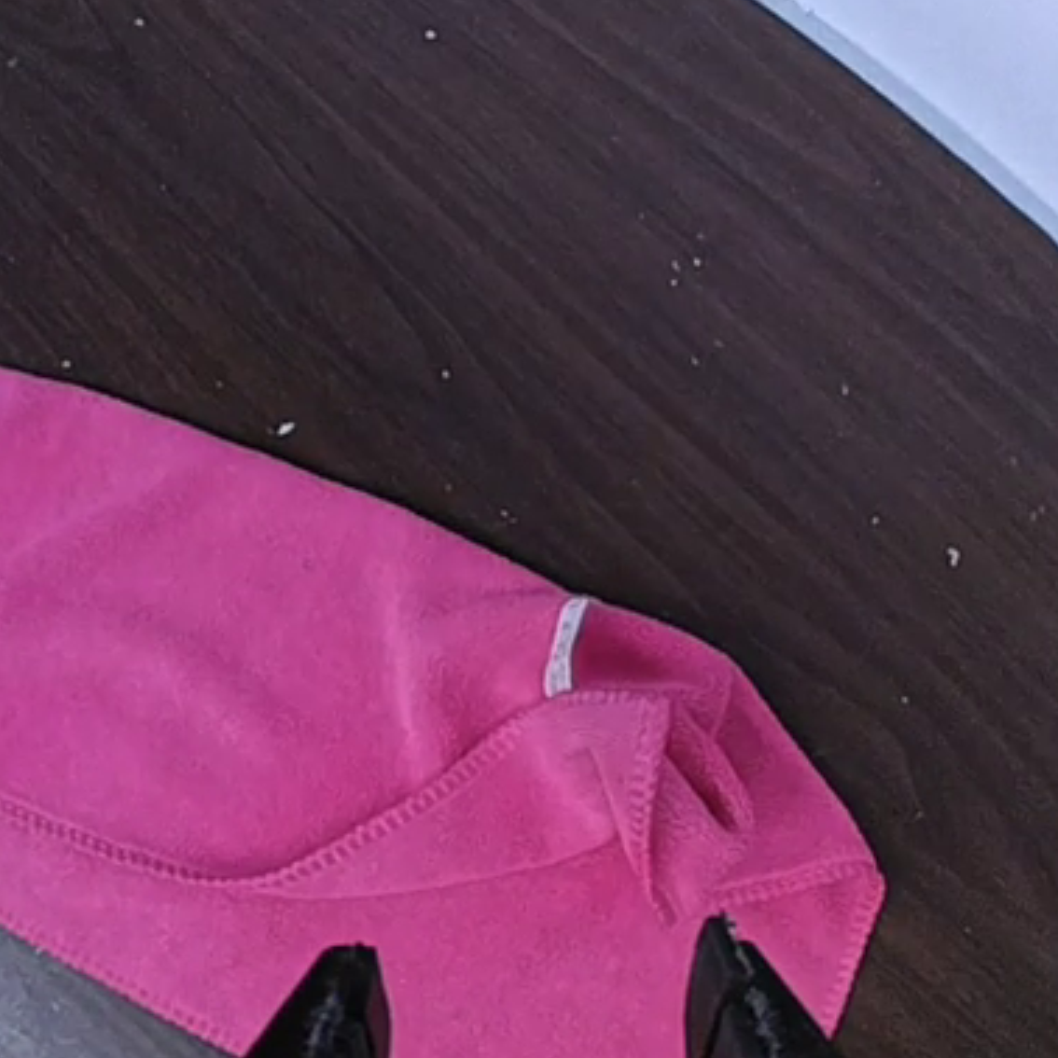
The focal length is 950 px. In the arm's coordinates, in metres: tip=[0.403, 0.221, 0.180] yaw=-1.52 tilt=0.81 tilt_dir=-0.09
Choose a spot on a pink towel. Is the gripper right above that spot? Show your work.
Pink towel: at (197, 712)
Going straight down, the gripper lands at: (453, 905)
Gap right in the picture ≈ -0.073 m
Gap up in the picture ≈ 0.053 m
Picture right, in the arm's axes = (cos(yaw), sin(yaw)) = (cos(-1.52), sin(-1.52)) = (0.051, -0.999)
Picture up, in the arm's axes = (-sin(yaw), cos(yaw)) = (0.999, 0.051)
Move = gap right × picture right + gap up × picture up = -0.073 × (0.051, -0.999) + 0.053 × (0.999, 0.051) = (0.049, 0.076) m
Target = tip + move = (0.403, 0.221) + (0.049, 0.076) = (0.452, 0.297) m
Length of the move = √(0.049² + 0.076²) = 0.090 m
Lined up (within 0.02 m)? 0.090 ≥ 0.02, so no
